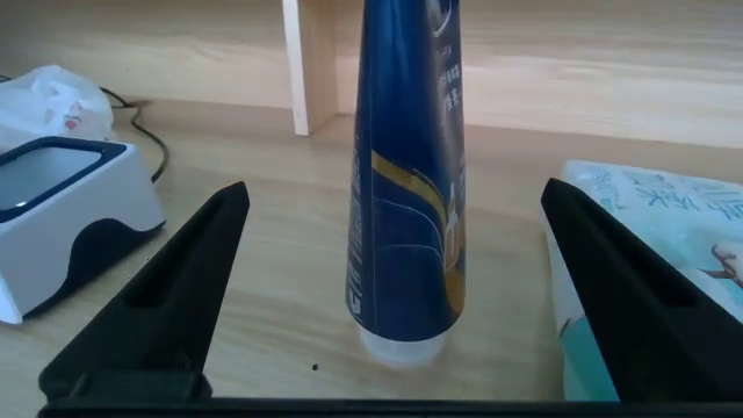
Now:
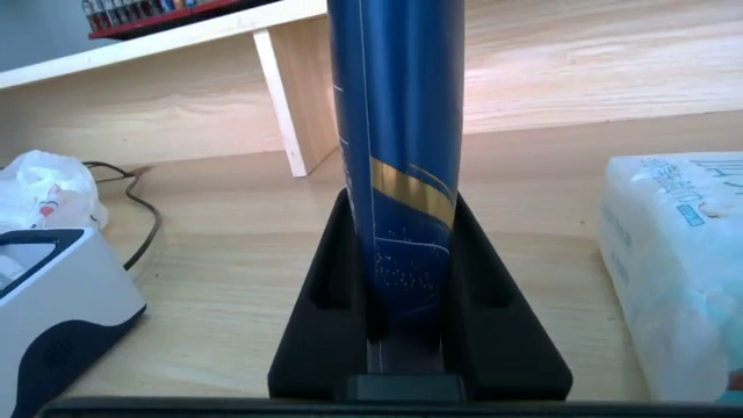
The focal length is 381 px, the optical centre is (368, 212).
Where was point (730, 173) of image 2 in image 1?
[642, 183]
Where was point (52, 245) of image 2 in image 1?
[98, 154]
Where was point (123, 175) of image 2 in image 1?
[124, 105]
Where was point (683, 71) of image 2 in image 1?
[647, 102]
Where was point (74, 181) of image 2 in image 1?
[91, 102]
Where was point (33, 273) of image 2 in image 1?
[86, 174]
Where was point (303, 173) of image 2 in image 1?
[306, 133]
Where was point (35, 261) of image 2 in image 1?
[84, 165]
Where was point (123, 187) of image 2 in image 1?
[128, 116]
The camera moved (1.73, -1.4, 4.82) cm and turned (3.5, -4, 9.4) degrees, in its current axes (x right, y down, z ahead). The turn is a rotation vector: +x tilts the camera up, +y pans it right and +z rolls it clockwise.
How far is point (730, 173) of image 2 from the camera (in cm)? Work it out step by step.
In image 1: (642, 183)
Lens distortion: small
Without the rotation = (642, 183) rotated by (-3.5, 4, -9.4) degrees = (675, 157)
Shift in x = 675 − 730 = -55 px
Pixels from centre = 675 − 368 = 307 px
Depth = (focal length × move right − pixels from centre × move ahead) ÷ shift = (381 × 1.73 − 307 × 4.82) ÷ (-55) = (659.13 − 1479.74) ÷ (-55) = -820.61 ÷ (-55) = 14.9 cm
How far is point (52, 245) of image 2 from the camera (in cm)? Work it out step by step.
In image 1: (98, 154)
Lens distortion: small
Without the rotation = (98, 154) rotated by (-3.5, 4, -9.4) degrees = (133, 220)
Shift in x = 133 − 52 = 81 px
Pixels from centre = 133 − 368 = -235 px
Depth = (focal length × move right − pixels from centre × move ahead) ÷ shift = (381 × 1.73 − (-235) × 4.82) ÷ 81 = (659.13 − (-1132.7)) ÷ 81 = 1791.83 ÷ 81 = 22.1 cm
